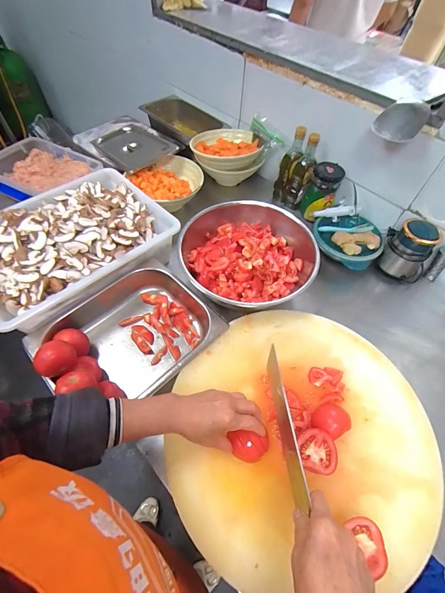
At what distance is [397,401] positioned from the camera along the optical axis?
1.669ft

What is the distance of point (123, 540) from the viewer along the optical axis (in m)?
0.225

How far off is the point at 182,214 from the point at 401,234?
633 millimetres

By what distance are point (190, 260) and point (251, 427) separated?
0.406m

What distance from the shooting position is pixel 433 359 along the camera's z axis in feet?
2.102

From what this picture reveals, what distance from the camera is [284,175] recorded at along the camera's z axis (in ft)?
2.881

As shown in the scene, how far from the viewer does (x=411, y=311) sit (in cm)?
72.3

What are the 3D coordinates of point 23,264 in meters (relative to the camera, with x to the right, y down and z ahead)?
(-0.405, -0.066, 0.580)

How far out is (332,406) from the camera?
49.5 cm

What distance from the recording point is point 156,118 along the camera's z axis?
1040mm

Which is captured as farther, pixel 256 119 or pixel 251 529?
pixel 256 119

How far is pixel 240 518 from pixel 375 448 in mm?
247

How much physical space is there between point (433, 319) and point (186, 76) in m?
1.344

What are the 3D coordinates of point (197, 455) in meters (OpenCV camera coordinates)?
(-0.040, 0.256, 0.459)

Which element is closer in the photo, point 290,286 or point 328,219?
point 290,286

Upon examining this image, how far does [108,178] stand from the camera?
78.9 centimetres

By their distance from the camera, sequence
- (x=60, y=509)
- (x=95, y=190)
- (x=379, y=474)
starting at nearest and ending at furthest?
1. (x=60, y=509)
2. (x=379, y=474)
3. (x=95, y=190)

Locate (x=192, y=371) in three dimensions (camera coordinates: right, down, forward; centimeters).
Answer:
(-5.7, 14.0, 53.2)

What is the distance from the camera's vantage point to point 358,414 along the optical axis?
0.502 metres

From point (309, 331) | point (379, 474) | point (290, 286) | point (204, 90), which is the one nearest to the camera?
point (379, 474)

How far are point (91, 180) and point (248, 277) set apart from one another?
1.709 ft

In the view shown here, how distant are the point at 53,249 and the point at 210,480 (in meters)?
0.528
